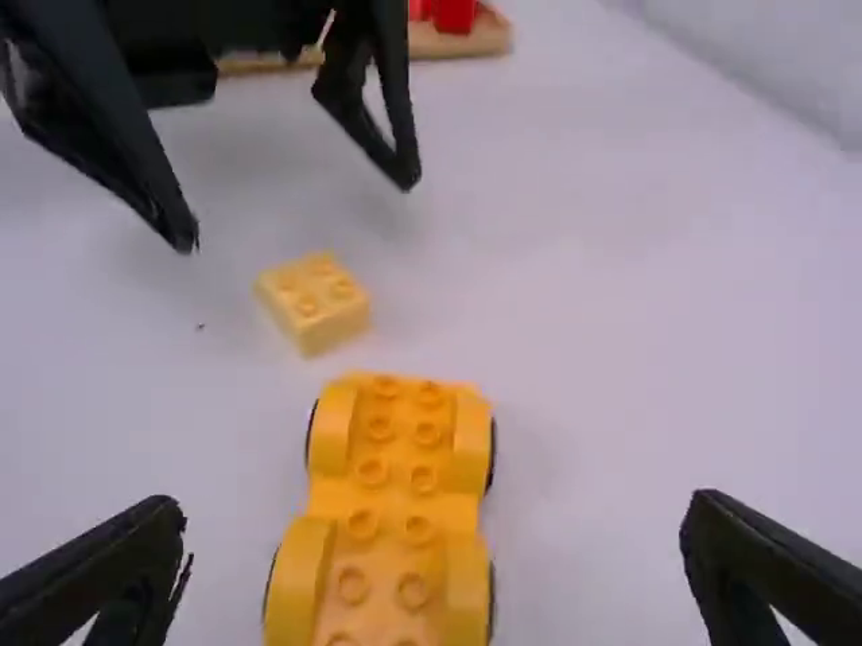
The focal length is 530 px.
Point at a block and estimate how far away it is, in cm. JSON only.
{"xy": [313, 296], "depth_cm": 20.8}
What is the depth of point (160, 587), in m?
0.087
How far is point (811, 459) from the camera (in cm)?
20.4
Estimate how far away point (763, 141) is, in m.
0.379
